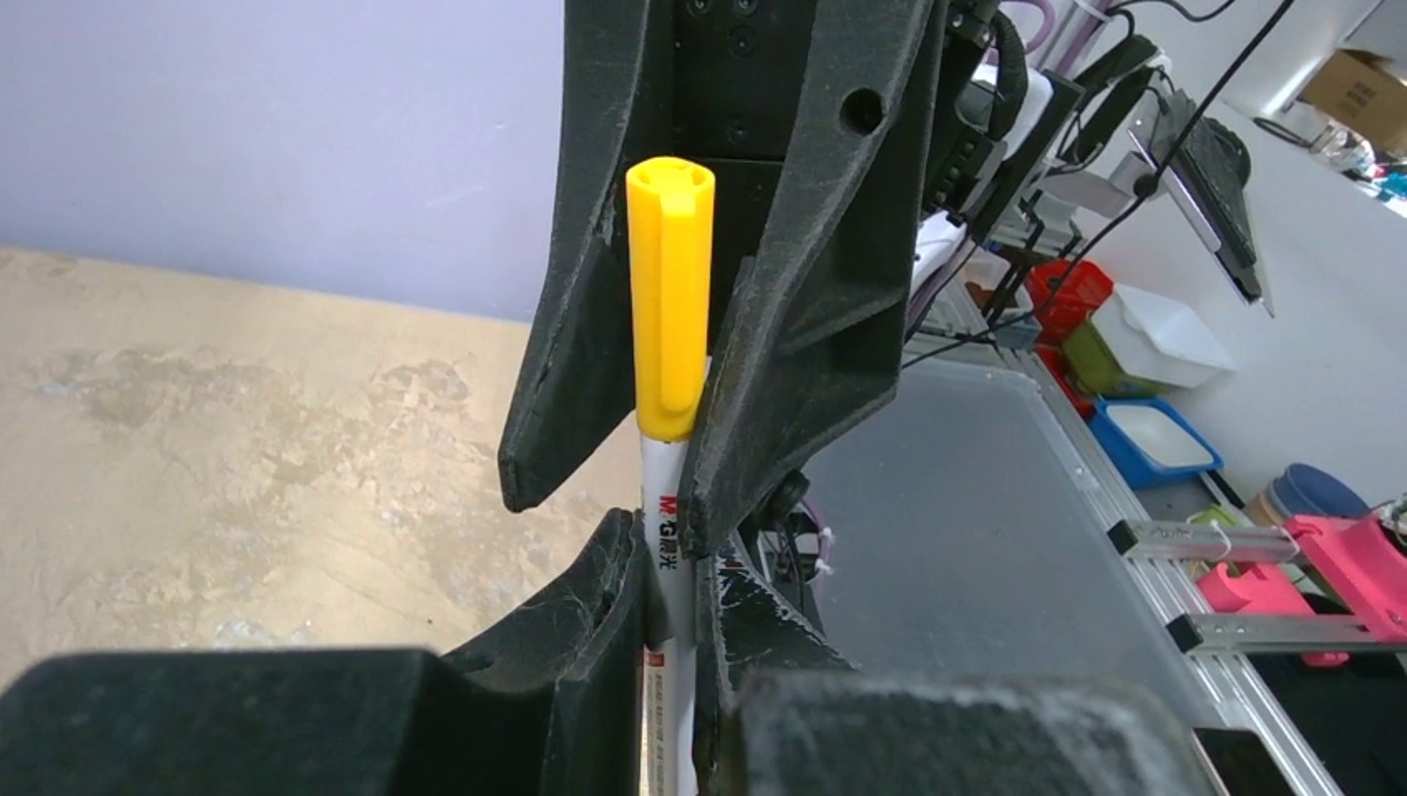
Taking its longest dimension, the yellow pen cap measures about 0.042m.
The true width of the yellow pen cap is 0.011m.
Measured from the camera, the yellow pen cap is 0.095m away.
